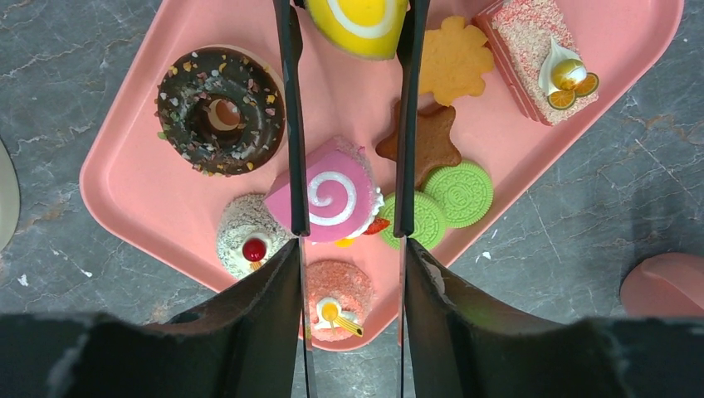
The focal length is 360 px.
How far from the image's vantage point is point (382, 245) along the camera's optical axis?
24.5 cm

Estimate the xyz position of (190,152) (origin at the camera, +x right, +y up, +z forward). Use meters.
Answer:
(-0.087, 0.025, 0.187)

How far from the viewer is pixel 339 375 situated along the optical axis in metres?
0.299

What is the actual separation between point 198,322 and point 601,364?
0.209ft

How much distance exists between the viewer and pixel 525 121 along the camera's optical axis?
8.35 inches

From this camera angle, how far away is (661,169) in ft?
0.751

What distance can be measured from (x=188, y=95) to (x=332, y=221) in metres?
0.097

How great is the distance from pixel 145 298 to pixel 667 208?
1.228 ft

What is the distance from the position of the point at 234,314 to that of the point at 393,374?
261 mm

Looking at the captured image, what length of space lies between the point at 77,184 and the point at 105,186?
2.2cm

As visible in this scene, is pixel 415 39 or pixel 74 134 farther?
pixel 74 134

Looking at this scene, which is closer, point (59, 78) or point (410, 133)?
point (410, 133)

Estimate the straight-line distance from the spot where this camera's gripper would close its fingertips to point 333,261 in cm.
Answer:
10.4

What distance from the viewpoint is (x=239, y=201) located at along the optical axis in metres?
0.225

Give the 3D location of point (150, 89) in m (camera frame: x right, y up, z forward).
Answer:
(-0.117, 0.062, 0.202)

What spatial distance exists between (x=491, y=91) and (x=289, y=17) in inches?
4.79

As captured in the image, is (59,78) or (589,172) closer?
(59,78)

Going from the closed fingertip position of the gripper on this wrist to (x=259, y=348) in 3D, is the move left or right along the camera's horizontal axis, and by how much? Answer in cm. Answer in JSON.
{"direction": "left", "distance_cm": 2.0}

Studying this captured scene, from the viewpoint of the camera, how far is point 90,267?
0.833 ft

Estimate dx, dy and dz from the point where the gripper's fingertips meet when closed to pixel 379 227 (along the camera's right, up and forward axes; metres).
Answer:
(0.015, 0.002, 0.068)

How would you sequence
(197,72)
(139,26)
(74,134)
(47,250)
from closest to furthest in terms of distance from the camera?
(197,72)
(139,26)
(74,134)
(47,250)

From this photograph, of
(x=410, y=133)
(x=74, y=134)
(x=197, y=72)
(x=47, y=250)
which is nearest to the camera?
(x=410, y=133)

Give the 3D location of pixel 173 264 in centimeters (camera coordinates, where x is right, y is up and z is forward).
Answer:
(-12.3, -4.3, 23.7)

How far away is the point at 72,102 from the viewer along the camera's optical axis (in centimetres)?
20.8

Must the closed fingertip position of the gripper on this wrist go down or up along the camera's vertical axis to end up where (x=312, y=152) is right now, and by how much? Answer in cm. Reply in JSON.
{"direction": "up", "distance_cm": 4.6}

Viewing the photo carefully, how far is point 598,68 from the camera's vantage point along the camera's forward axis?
7.88 inches

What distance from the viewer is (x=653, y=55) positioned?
189 millimetres
